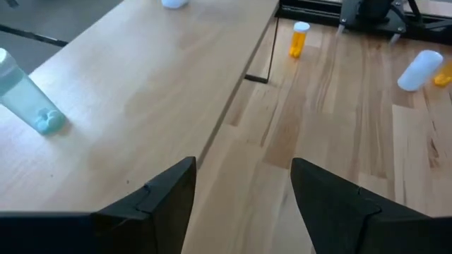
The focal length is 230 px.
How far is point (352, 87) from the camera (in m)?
0.396
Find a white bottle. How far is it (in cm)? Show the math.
Position in the image: (422, 67)
Opposite edges: (411, 63), (429, 78)
Size in the image = √((429 − 411)² + (78 − 63)²) = 23 px
Physical size ≈ 3.5 cm
Distance from the camera = focal length × physical size ÷ size in the image = 230 × 3.5 ÷ 23 = 35.0 cm
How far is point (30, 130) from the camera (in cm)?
18.0
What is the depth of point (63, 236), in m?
0.034
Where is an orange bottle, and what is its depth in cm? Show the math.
Position in the image: (301, 25)
Opposite edges: (292, 57), (303, 22)
Size in the image = √((303 − 292)² + (57 − 22)²) = 37 px
Physical size ≈ 6.5 cm
Distance from the camera = focal length × physical size ÷ size in the image = 230 × 6.5 ÷ 37 = 40.4 cm
